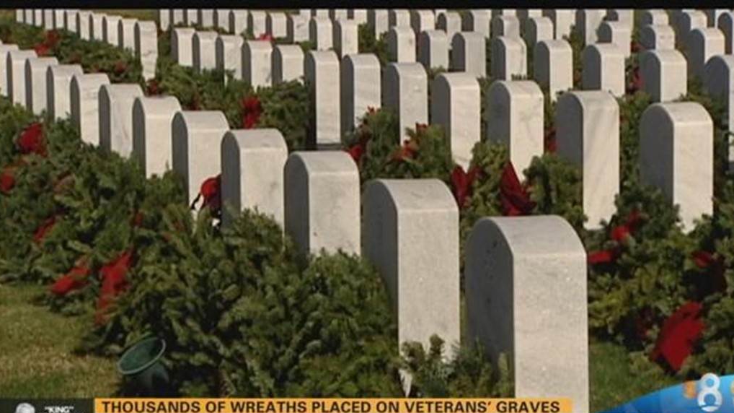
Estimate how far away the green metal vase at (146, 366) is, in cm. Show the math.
Endpoints: (149, 337), (149, 395)
Physical span ≈ 19.9 cm
Span in pixels = 395 - 337 = 58 px
Focal length ≈ 1830 px
Distance from the camera = focal length × physical span / span in pixels = 1830 × 19.9 / 58 = 627.9 cm
